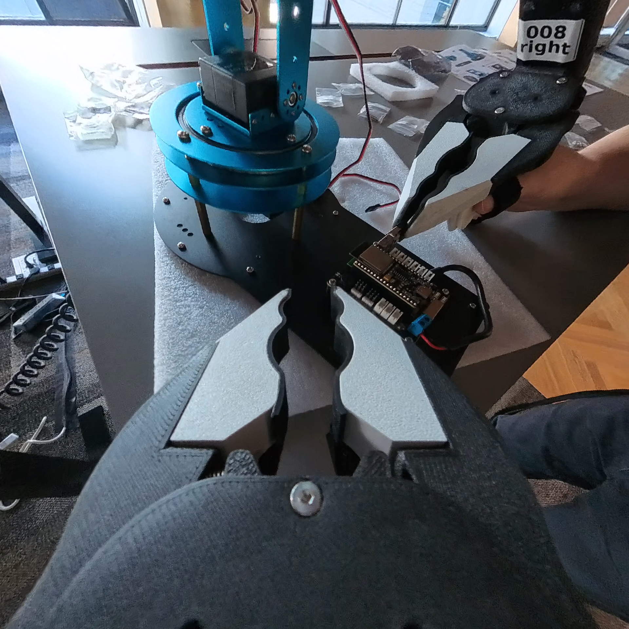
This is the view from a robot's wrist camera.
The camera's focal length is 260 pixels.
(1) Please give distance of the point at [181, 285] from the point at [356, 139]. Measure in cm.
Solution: 30.0
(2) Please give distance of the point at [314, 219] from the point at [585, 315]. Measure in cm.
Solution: 228.5
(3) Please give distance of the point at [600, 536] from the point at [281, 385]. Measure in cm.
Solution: 71.4
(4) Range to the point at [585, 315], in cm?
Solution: 170.4
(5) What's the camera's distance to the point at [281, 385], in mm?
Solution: 78
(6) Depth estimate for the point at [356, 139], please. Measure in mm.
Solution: 345
